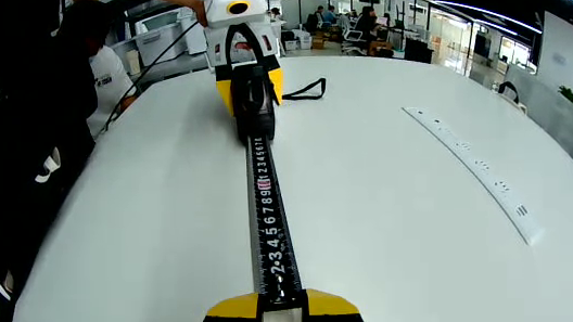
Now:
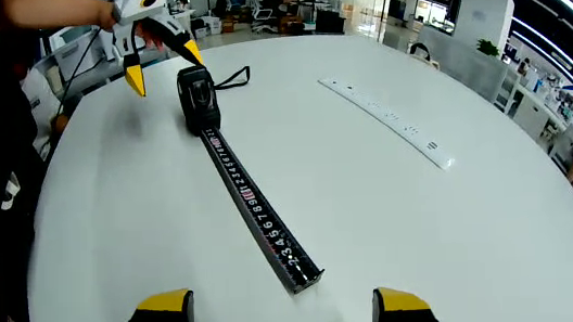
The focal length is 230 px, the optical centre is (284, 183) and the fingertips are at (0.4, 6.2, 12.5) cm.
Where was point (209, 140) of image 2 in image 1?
[253, 149]
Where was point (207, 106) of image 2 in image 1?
[260, 109]
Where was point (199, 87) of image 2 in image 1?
[249, 84]
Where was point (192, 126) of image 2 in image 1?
[240, 130]
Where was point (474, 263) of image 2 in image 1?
out of view
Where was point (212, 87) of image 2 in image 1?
[270, 89]
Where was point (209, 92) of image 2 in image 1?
[263, 93]
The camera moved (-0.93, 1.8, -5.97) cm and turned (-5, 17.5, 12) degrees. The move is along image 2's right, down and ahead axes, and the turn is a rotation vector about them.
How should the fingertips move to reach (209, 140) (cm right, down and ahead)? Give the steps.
In image 1: (253, 149)
Lens distortion: too large to triangulate
Depth by eye: about 27.5 cm
Right of the camera: about -9.4 cm
Down from the camera: about -5.5 cm
From the fingertips = (right, down, depth) - fingertips = (-9.4, -5.5, 27.5) - (0.4, 6.2, 12.5) = (-9.8, -11.7, 15.0) cm
Is that point where the fingertips would close? no
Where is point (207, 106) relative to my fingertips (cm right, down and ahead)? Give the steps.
In image 1: (260, 109)
Lens distortion: too large to triangulate
Depth by eye: about 27.4 cm
Right of the camera: about -10.0 cm
Down from the camera: about -10.0 cm
From the fingertips = (right, down, depth) - fingertips = (-10.0, -10.0, 27.4) - (0.4, 6.2, 12.5) = (-10.4, -16.2, 14.9) cm
Is that point where the fingertips would close? no
